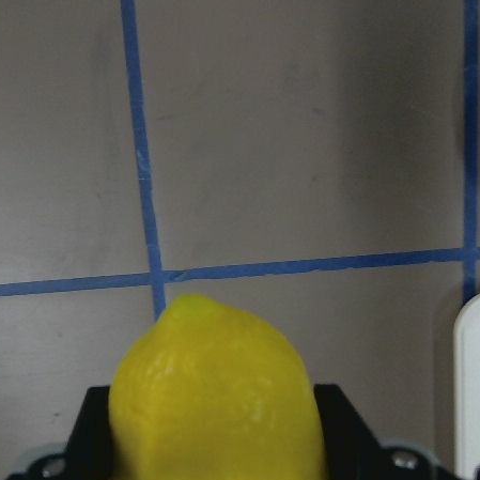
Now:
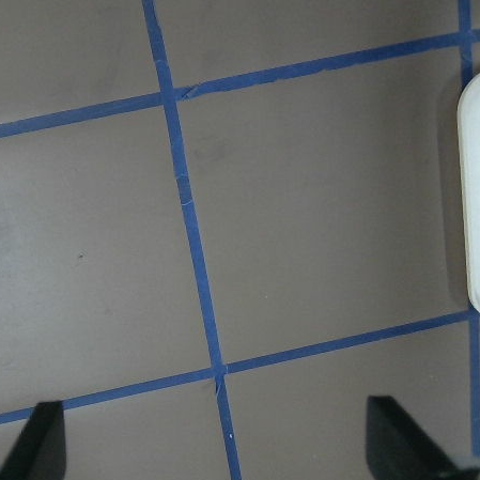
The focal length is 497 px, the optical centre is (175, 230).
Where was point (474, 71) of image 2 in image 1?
[477, 288]
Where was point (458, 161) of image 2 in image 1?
[452, 372]
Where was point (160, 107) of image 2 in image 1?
[148, 286]
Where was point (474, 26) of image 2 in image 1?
[479, 244]
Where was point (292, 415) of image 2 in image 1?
out of view
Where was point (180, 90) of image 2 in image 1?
[169, 273]
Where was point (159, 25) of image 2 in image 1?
[155, 212]
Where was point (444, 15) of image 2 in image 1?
[448, 230]
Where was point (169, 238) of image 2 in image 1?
hidden
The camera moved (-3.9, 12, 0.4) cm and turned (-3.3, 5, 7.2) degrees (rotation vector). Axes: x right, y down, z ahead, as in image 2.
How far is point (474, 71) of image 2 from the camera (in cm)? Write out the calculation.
Same point in image 1: (477, 288)
Lens distortion: small
With the camera's turn undone = (477, 288) rotated by (3.3, -5, -7.2) degrees = (423, 223)
Parallax in y = 223 - 71 = 152 px
Pixels from centre = 223 - 230 = -7 px
Depth = (focal length · move down - pixels from centre · move ahead) / parallax = (497 · 12 - (-7) · 0.4) / 152 = (5964 - (-2.8)) / 152 = 5966.8 / 152 = 39.3 cm
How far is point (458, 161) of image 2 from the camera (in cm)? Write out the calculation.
Same point in image 1: (452, 372)
Lens distortion: small
With the camera's turn undone = (452, 372) rotated by (3.3, -5, -7.2) degrees = (408, 305)
Parallax in y = 305 - 161 = 144 px
Pixels from centre = 305 - 230 = 75 px
Depth = (focal length · move down - pixels from centre · move ahead) / parallax = (497 · 12 - 75 · 0.4) / 144 = (5964 - 30) / 144 = 5934 / 144 = 41.2 cm
